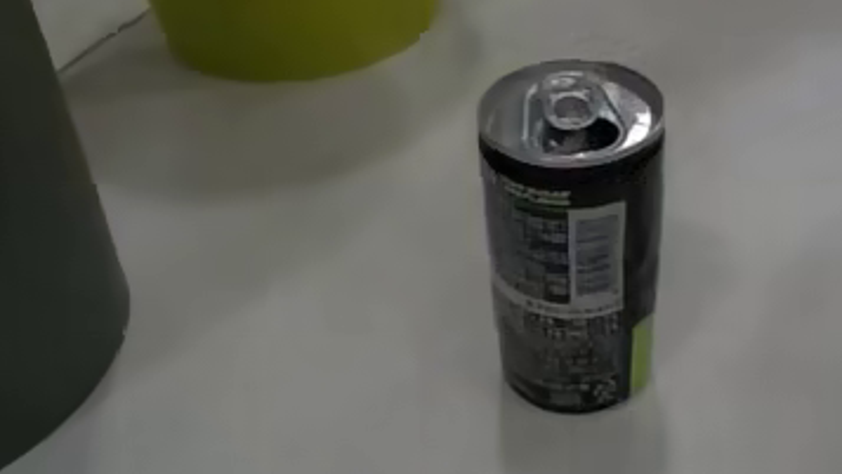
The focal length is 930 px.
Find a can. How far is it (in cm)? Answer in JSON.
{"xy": [574, 180], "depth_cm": 24.0}
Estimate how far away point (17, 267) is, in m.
0.284
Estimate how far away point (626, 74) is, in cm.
26.5
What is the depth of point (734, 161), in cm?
40.5
